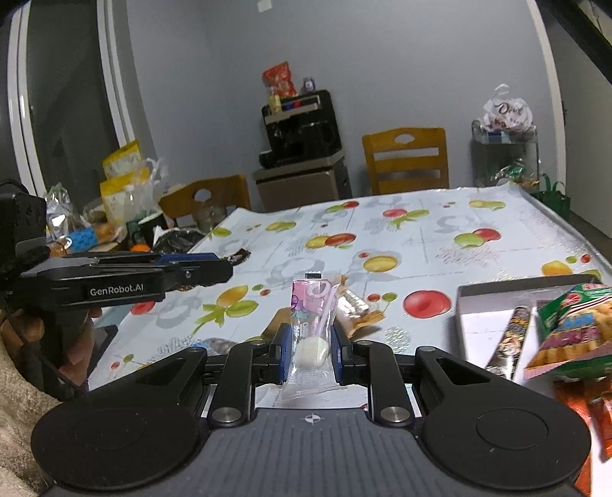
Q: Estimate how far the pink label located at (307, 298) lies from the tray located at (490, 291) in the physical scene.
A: 220 mm
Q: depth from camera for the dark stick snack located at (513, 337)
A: 212 mm
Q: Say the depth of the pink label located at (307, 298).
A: 159 mm
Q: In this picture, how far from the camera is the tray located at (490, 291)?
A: 265 mm
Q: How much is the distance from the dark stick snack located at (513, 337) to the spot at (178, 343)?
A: 409 mm
